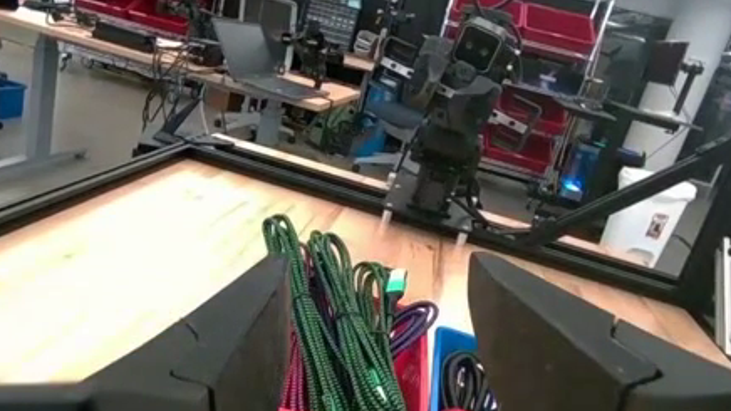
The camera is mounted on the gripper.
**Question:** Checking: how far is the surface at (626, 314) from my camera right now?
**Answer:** 67.4 cm

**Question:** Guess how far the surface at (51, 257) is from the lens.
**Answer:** 45.5 cm

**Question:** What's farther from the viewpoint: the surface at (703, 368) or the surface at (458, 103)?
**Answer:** The surface at (458, 103)

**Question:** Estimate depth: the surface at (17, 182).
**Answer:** 259.6 cm

